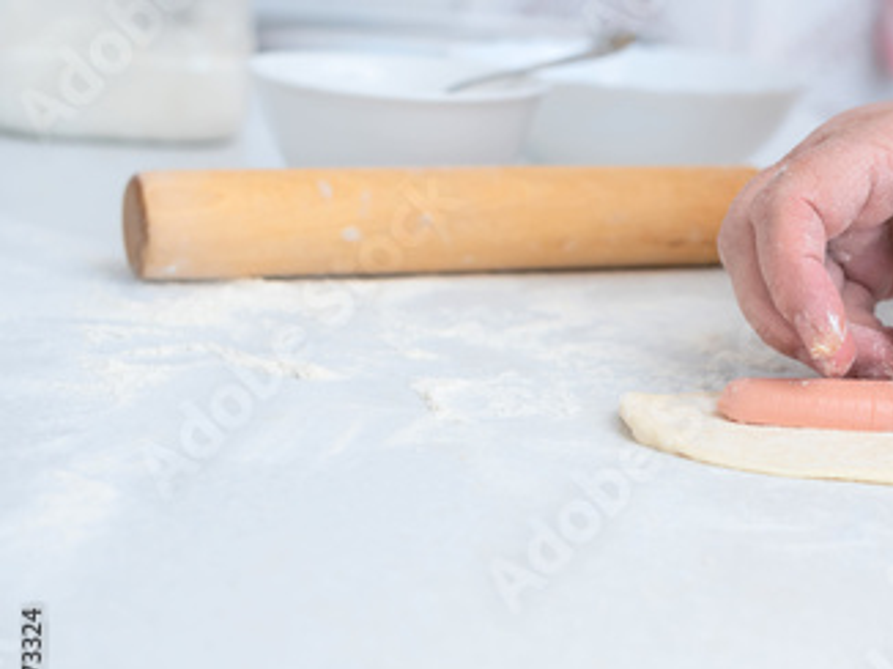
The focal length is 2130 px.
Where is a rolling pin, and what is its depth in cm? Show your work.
Position in the image: (425, 217)
Edge pixels: (124, 228), (727, 207)
Size in the image = √((727 − 124)² + (228 − 207)²) = 603 px
Real size ≈ 27.9 cm
Distance from the camera = focal length × real size / size in the image = 2130 × 27.9 / 603 = 98.6 cm
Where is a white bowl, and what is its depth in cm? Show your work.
Position in the image: (393, 111)
Edge pixels: (264, 102), (530, 119)
Size in the image = √((530 − 264)² + (119 − 102)²) = 267 px
Real size ≈ 13.7 cm
Distance from the camera = focal length × real size / size in the image = 2130 × 13.7 / 267 = 109.3 cm
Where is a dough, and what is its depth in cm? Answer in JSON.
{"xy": [861, 451], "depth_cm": 79.4}
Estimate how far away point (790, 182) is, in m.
0.85
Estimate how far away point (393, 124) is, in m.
1.08
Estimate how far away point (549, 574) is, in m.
0.69
